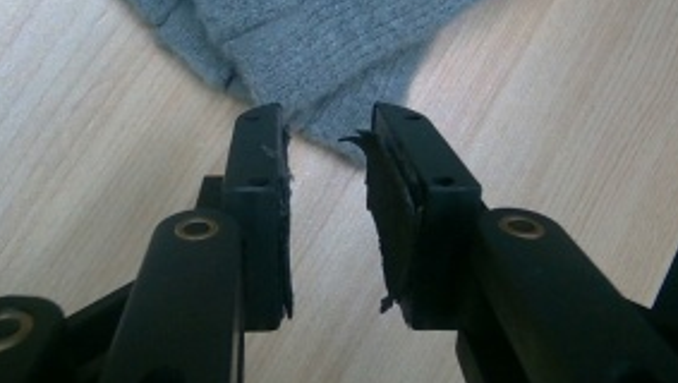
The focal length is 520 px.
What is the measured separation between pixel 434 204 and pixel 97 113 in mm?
98

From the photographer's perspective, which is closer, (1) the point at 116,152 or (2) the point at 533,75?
(1) the point at 116,152

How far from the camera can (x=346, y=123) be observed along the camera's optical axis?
5.87 inches

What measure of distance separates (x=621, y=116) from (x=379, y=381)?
120 mm

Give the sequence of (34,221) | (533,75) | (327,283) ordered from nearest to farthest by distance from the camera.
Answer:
(34,221) → (327,283) → (533,75)

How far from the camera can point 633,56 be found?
18.6 cm

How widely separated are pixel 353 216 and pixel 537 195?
0.205 feet

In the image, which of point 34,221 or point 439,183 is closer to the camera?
point 439,183

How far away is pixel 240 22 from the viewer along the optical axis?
0.448ft

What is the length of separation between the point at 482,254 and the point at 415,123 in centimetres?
3.3

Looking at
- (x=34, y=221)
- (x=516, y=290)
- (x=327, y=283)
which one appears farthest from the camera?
(x=327, y=283)

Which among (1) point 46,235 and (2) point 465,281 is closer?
(2) point 465,281

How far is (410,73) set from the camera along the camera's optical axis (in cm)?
15.7

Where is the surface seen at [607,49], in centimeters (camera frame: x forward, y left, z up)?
(18.3, -9.1, 4.9)

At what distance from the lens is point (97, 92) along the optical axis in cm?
13.3

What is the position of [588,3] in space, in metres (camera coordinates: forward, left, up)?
(0.181, -0.085, 0.065)

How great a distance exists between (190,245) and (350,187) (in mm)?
86

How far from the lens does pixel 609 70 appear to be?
0.600 ft

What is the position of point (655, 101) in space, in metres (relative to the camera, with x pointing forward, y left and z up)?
(0.188, -0.109, 0.032)

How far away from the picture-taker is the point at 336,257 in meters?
0.15

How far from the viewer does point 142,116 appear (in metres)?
0.14

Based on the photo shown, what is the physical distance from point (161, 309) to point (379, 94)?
0.11 meters

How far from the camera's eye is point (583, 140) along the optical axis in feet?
0.59
